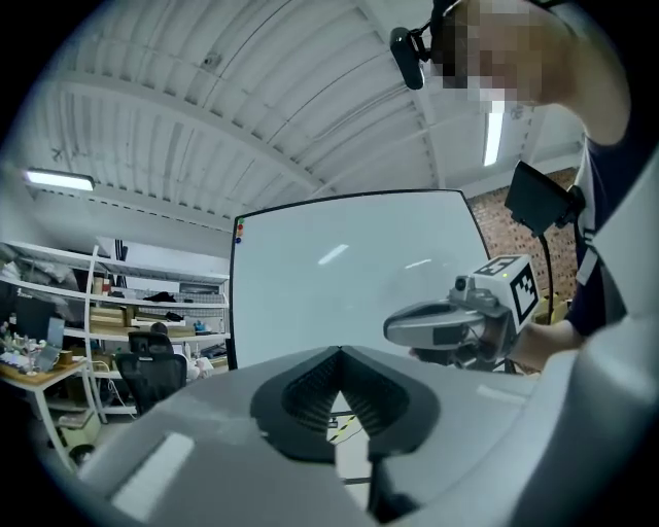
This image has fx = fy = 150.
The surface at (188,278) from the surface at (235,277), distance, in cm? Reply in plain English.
The real-world distance between the surface at (188,278) and the surface at (235,277) is approximately 201 centimetres.
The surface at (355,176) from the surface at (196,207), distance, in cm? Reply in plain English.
The real-world distance between the surface at (355,176) and the surface at (196,207) is approximately 239 centimetres.
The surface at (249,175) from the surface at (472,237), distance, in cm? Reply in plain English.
The real-world distance between the surface at (249,175) and the surface at (472,237) is approximately 217 centimetres.
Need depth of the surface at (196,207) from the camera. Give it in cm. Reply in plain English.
The surface at (196,207) lies at roughly 182 centimetres from the camera.
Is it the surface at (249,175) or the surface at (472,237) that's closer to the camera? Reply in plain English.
Of the surface at (249,175) and the surface at (472,237), nearest the camera position is the surface at (472,237).
